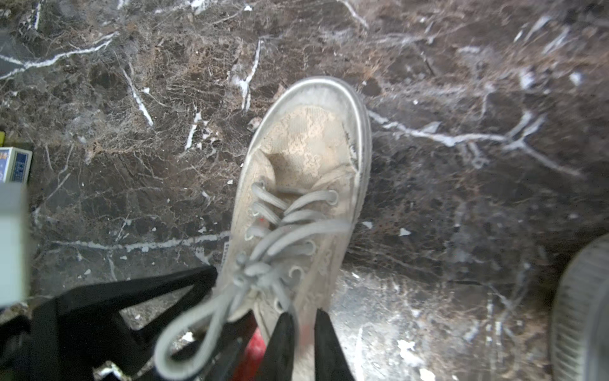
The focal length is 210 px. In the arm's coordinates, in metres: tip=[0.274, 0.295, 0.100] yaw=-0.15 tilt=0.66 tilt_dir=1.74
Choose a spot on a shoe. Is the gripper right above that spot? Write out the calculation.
Shoe: pixel (305, 172)
Going straight down, the gripper lands at: (308, 308)
Gap right in the picture: about -0.010 m
Gap up in the picture: about 0.073 m
Picture right, in the arm's axes = (cos(yaw), sin(yaw)) = (cos(-0.15), sin(-0.15)) = (0.989, -0.149)
Picture up, in the arm's axes = (-sin(yaw), cos(yaw)) = (0.149, 0.989)
Move = gap right * picture right + gap up * picture up = -0.010 * (0.989, -0.149) + 0.073 * (0.149, 0.989) = (0.001, 0.074) m
Goal = tip + move = (0.274, 0.295) + (0.001, 0.074) = (0.275, 0.369) m
Distance to move = sqrt(0.001^2 + 0.074^2) = 0.074 m
Lined up (within 0.02 m)? 0.074 >= 0.02, so no
